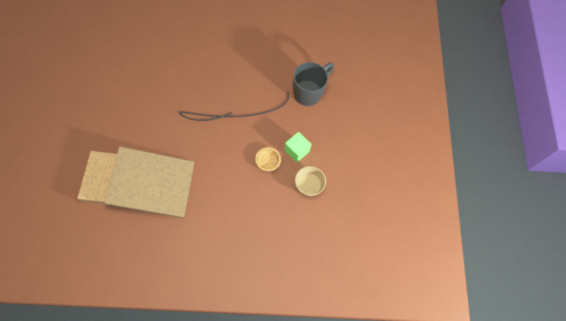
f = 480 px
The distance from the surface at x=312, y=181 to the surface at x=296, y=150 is 7.2 cm.
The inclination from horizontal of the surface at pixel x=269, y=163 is 0 deg.
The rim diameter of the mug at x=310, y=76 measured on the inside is 6.8 cm.
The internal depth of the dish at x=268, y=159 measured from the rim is 1.0 cm.
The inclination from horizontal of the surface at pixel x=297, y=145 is 0 deg.
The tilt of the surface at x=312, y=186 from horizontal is 0 deg.
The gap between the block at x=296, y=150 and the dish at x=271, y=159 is 1.6 cm.
